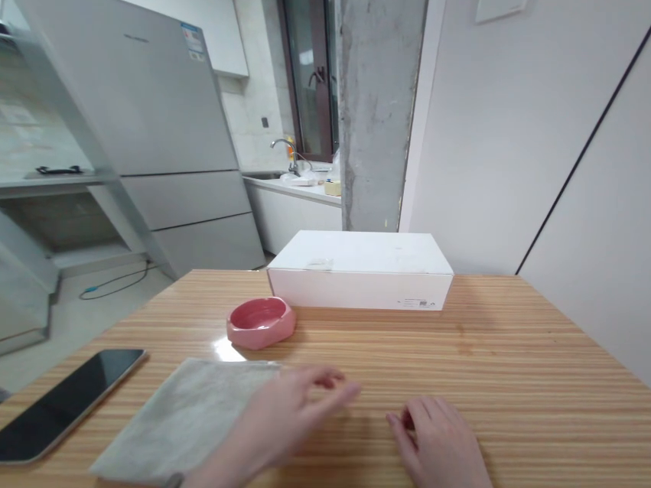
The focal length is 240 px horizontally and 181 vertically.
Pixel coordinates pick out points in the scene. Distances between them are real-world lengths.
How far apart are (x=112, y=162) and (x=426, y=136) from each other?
1.335 metres

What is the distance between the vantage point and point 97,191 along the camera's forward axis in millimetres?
1728

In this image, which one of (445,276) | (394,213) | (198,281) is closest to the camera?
(445,276)

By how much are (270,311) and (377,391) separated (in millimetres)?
257

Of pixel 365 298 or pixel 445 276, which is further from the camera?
pixel 365 298

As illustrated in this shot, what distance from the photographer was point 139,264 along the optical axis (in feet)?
7.536

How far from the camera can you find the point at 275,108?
1.975m

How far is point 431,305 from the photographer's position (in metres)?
0.451

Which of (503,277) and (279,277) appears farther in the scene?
(503,277)

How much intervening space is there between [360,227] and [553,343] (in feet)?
2.212

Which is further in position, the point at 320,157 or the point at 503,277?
the point at 320,157

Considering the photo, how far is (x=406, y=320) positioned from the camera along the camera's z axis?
1.455ft

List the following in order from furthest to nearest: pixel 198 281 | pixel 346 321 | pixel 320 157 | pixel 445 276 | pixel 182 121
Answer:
pixel 320 157 → pixel 182 121 → pixel 198 281 → pixel 346 321 → pixel 445 276

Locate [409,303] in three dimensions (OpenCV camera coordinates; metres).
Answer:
(0.170, 0.158, 0.455)

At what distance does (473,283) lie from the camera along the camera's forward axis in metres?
0.520

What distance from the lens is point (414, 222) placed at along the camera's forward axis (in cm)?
74.2

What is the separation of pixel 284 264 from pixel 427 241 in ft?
1.084

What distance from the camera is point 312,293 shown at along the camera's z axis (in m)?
0.478

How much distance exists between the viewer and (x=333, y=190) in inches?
44.10

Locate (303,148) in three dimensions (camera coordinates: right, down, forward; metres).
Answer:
(-0.169, -1.081, 2.128)

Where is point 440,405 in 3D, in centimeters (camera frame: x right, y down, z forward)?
(13.5, 25.3, 25.7)

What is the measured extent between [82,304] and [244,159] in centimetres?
205.2

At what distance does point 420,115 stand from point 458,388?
77.3 centimetres
